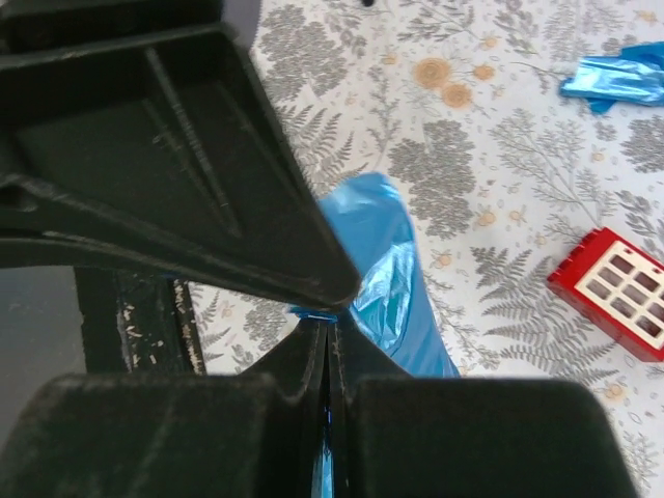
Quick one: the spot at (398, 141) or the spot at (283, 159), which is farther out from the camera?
The spot at (398, 141)

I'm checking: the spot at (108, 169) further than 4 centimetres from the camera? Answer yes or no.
Yes

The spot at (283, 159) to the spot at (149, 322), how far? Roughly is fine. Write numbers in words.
Forty-one centimetres

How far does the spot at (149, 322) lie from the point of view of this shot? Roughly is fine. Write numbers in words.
Forty-six centimetres

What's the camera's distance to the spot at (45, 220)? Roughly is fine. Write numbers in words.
Nine centimetres

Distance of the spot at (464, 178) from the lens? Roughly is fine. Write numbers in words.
Forty-one centimetres

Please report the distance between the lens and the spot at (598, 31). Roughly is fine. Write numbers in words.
Forty-two centimetres

